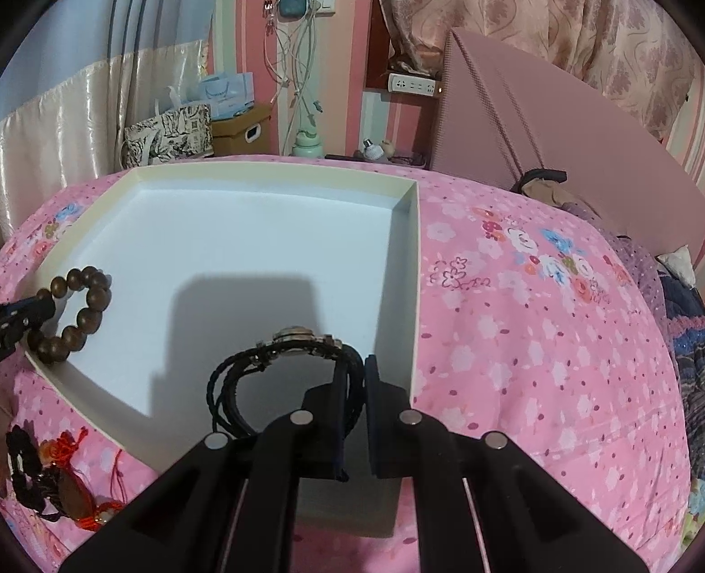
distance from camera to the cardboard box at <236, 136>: 25.2 inches.
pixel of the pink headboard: <556, 126>
